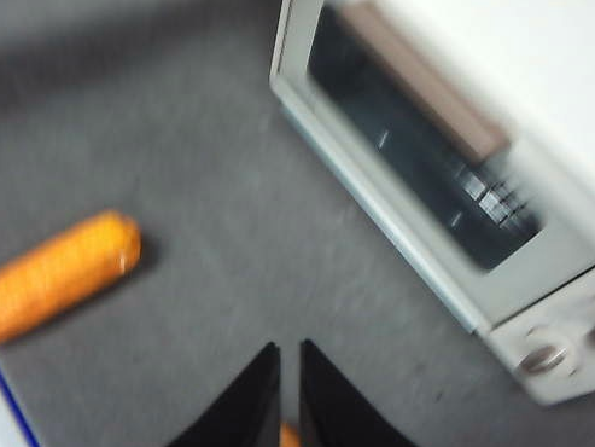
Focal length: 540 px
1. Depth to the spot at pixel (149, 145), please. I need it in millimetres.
484 mm.
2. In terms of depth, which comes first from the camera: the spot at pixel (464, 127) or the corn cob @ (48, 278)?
The spot at pixel (464, 127).
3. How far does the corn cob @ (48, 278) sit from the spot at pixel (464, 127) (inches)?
11.3 in.
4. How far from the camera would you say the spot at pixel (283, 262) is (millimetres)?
455 mm.
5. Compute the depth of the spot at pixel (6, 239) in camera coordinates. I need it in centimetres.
41.8 cm.
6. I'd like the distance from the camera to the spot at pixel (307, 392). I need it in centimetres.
9.8 cm.
